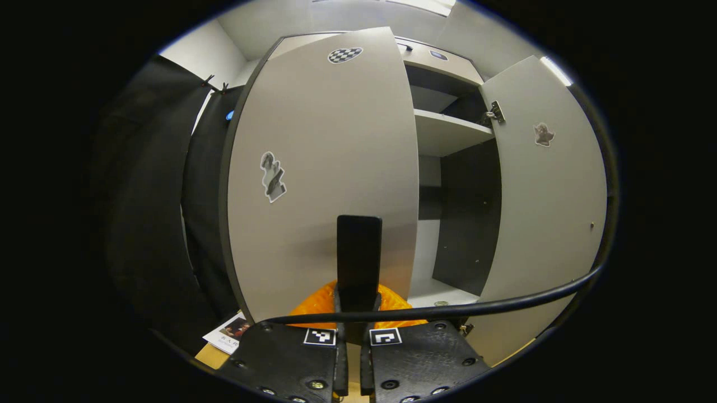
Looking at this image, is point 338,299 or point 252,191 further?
point 252,191

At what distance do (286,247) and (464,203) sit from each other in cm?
42.0

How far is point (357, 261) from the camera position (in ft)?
0.410

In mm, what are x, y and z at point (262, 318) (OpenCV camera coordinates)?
(-163, 227, 218)

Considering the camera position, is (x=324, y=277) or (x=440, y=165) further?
(x=440, y=165)

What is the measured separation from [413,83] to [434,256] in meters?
0.581

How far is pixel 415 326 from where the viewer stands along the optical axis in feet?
0.198

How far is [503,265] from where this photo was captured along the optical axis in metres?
0.236

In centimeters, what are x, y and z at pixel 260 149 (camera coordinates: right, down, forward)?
(-13.1, -8.3, 21.0)

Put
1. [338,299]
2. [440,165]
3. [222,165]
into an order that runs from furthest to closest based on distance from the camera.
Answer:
1. [440,165]
2. [222,165]
3. [338,299]

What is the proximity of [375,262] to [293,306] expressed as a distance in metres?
0.201

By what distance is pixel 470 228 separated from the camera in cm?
37.1

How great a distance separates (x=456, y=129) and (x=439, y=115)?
56 millimetres

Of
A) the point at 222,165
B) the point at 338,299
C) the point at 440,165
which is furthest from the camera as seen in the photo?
the point at 440,165

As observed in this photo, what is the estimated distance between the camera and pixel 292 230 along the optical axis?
0.724 ft

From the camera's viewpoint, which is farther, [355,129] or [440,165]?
[440,165]

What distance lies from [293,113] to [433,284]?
0.603 metres

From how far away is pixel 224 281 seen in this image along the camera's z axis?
0.602m

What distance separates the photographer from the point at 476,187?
0.352m

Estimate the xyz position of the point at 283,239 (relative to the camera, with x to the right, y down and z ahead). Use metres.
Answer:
(-0.096, 0.054, 0.220)

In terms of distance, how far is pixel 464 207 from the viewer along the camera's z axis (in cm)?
40.0

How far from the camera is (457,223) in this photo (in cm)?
42.7

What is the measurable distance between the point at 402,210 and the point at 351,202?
67mm
